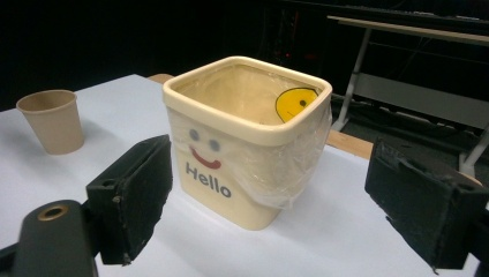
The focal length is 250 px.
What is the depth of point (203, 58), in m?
1.639
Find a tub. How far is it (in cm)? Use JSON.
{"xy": [248, 139], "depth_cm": 22.0}
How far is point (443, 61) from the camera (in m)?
1.581
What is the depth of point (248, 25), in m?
1.662
